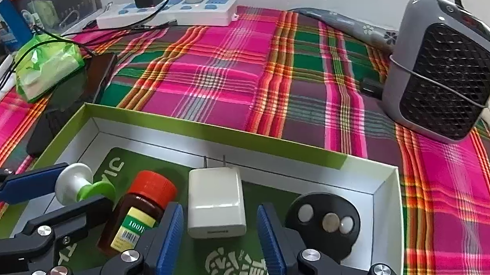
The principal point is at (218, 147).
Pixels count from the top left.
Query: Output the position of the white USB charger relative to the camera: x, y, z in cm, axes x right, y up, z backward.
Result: (-0.1, -3.1, -13.5)
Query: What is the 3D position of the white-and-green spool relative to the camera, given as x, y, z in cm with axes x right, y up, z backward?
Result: (-8.5, -2.5, -13.5)
